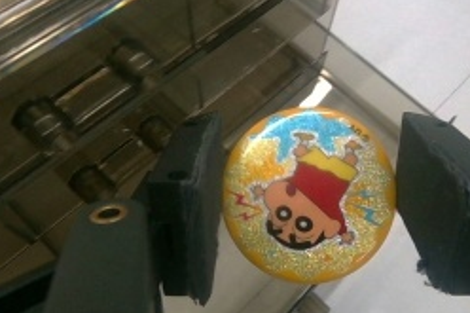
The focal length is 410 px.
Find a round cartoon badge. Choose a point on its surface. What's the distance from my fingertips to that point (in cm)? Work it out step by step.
Where the fingertips would meet: pixel (302, 168), depth ≈ 10.8 cm
Round cartoon badge: pixel (307, 179), depth ≈ 9.2 cm
Ahead = object depth - fingertip depth = 9.2 - 10.8 = -1.6 cm
Right of the fingertips ≈ 0.1 cm
Down from the fingertips ≈ 0.3 cm
Total distance = √(ahead² + right² + down²) = √((-1.6)² + 0.1² + 0.3²) = 1.6 cm
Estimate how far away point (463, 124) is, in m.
0.213
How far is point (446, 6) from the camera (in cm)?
24.7
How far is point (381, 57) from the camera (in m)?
0.224
